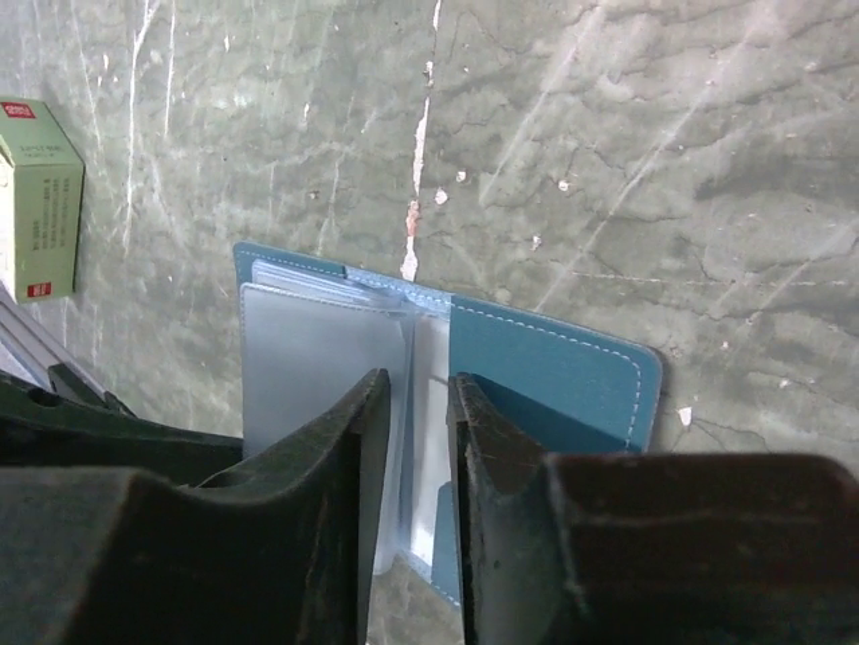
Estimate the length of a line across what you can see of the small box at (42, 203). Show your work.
True size ≈ 12.1 cm
Edge pixels: (42, 102), (42, 298)
Size in the image = 298 - 102 = 196 px
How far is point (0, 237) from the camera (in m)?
0.30
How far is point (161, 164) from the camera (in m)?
0.23
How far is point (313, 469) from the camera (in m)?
0.08
